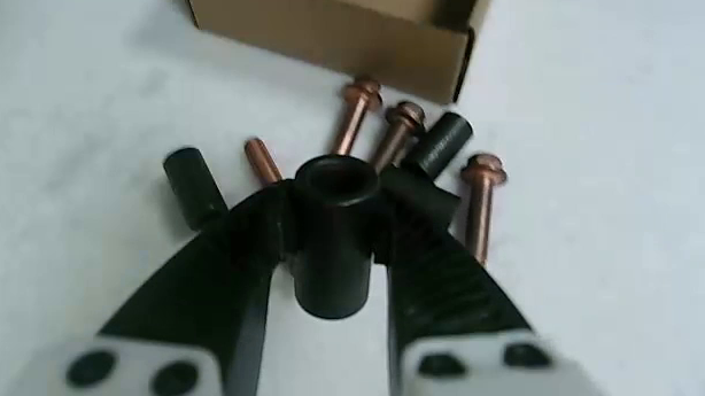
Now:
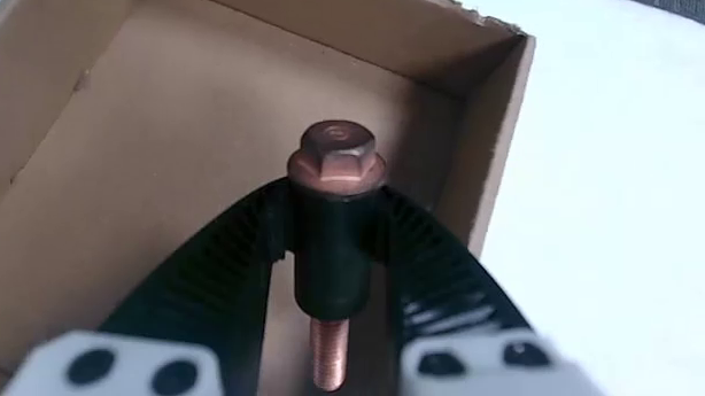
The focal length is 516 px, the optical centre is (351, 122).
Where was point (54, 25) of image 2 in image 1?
out of view
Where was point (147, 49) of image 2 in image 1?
out of view
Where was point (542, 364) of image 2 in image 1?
on the gripper
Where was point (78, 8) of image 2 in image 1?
out of view
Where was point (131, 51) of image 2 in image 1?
out of view
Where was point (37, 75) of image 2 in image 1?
out of view
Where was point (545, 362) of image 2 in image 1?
on the gripper
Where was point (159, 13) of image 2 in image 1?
out of view
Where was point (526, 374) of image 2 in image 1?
on the gripper
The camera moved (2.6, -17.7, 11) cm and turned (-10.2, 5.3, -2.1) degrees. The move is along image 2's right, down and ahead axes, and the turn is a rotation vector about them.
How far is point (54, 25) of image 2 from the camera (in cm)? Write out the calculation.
Same point in image 1: out of view, so can't triangulate
Depth ~ 17.3 cm
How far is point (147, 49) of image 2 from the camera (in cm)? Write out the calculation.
Same point in image 1: out of view, so can't triangulate
Depth ~ 20.7 cm
